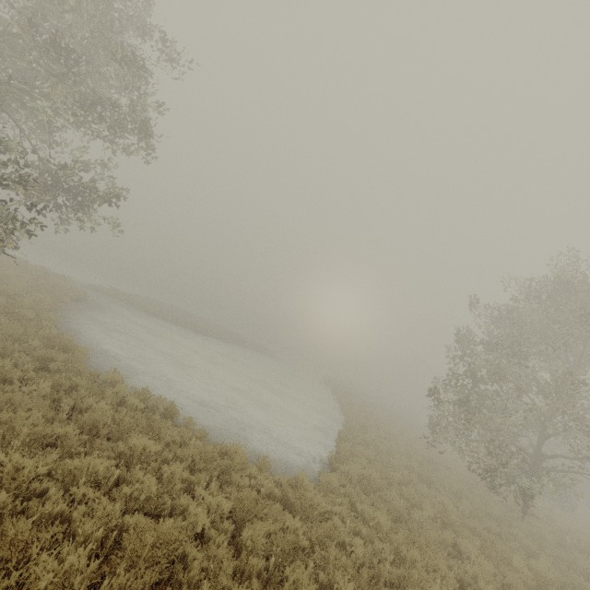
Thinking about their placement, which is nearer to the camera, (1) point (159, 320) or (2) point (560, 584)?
(2) point (560, 584)

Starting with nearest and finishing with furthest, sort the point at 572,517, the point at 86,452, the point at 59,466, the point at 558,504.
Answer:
the point at 59,466 < the point at 86,452 < the point at 572,517 < the point at 558,504

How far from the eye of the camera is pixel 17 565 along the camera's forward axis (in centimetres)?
327

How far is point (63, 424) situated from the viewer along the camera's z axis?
19.9 feet

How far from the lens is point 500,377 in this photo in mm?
14438

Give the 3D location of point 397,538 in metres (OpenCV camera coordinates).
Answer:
(2.43, 5.78, 6.99)

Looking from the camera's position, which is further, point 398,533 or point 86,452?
point 398,533

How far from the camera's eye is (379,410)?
112ft

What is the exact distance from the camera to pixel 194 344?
2675cm

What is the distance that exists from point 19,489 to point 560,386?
1925 cm

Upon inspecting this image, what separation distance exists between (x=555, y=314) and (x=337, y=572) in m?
14.9

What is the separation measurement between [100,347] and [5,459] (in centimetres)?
1056

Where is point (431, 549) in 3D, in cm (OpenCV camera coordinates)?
(347, 646, 747)

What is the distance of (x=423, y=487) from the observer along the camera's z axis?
41.3ft

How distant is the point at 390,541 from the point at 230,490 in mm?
4232

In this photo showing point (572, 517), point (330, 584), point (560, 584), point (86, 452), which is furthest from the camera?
point (572, 517)

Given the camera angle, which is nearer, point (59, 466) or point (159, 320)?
point (59, 466)

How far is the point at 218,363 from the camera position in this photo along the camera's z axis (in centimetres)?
2316

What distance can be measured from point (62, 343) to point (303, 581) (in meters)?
10.3

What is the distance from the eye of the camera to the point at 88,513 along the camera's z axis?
449cm
